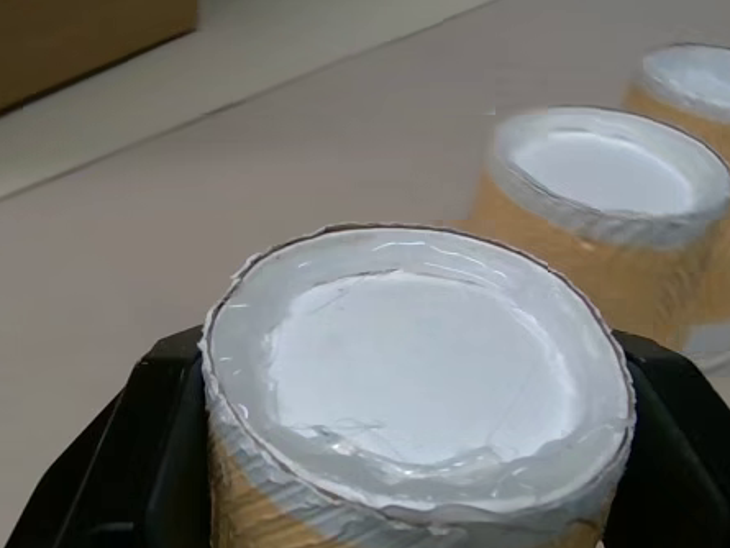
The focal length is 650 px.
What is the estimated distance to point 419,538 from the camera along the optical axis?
2.35 inches

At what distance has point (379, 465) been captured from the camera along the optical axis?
6.5cm

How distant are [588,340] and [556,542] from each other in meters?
0.03

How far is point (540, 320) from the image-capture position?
0.281 ft

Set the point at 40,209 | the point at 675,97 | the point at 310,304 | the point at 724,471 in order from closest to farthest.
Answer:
the point at 724,471, the point at 310,304, the point at 675,97, the point at 40,209

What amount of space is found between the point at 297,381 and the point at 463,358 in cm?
2.0

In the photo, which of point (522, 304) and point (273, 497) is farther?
point (522, 304)

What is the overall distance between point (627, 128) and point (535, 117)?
0.02 m

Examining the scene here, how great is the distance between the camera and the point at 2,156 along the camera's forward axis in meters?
0.29

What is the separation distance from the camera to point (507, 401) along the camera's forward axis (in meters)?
0.07

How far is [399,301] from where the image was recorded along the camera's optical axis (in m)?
0.09

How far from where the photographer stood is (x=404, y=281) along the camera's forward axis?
0.09m

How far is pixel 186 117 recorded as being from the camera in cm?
33.4

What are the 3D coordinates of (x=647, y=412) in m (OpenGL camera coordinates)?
(0.031, -0.015, -0.073)

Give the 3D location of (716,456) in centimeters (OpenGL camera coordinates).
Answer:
(3.5, -1.8, -6.5)

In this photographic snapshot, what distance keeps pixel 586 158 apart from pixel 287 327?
10.0 cm

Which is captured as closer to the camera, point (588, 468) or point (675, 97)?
point (588, 468)

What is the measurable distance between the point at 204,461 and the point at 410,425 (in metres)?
0.02

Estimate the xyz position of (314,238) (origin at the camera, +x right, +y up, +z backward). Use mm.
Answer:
(-8, 5, -96)

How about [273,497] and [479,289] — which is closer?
[273,497]

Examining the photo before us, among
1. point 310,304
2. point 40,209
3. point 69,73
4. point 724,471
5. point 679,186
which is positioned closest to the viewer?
point 724,471

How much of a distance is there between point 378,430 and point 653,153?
0.385ft

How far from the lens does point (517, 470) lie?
0.216 feet
